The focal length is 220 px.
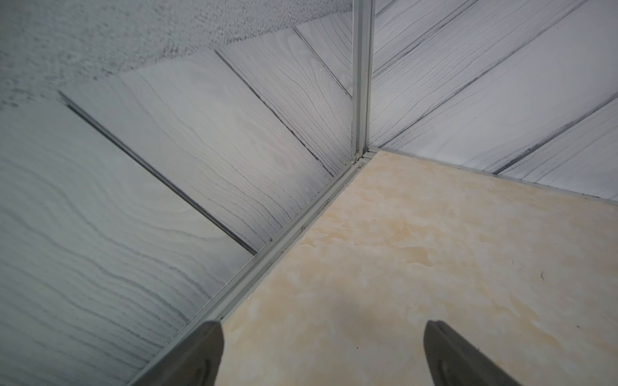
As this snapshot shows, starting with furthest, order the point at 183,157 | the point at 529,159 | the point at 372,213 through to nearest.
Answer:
the point at 529,159, the point at 372,213, the point at 183,157

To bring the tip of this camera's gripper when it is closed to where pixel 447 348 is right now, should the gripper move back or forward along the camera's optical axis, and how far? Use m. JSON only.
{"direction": "back", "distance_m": 0.020}

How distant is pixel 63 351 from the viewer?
20.9cm

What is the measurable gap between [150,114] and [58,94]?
2.30 inches

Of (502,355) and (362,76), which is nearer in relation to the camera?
(502,355)

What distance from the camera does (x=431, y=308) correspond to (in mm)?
233

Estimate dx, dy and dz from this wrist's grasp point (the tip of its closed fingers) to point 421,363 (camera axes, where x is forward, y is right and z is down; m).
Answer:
(0.104, 0.099, 0.089)

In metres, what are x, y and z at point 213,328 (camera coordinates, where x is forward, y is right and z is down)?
(0.086, -0.040, 0.047)

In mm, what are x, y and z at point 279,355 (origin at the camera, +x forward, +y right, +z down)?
(213, -34, 141)

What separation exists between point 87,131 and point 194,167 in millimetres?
90

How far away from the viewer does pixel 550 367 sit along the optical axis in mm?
190

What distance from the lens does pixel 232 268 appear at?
1.080 feet

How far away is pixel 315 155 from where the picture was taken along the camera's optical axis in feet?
1.367

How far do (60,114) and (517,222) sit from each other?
0.518 m

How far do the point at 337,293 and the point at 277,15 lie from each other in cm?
34.1

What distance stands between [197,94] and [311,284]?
242 mm

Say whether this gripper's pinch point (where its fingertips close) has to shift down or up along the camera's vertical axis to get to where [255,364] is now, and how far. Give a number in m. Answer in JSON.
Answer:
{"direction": "down", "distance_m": 0.096}

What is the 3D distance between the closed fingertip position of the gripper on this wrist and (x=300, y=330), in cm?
15.3

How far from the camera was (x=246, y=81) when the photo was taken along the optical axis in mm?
278

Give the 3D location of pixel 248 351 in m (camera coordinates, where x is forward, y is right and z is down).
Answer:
(0.217, -0.067, 0.140)

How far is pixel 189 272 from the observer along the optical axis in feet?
0.923

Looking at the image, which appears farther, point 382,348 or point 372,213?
point 372,213

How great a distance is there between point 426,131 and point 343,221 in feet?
0.864

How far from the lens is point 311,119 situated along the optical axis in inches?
15.03

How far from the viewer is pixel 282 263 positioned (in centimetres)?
28.8

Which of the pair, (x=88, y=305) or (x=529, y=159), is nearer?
(x=88, y=305)

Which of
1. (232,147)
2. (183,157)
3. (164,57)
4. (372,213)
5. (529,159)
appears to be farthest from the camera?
(529,159)
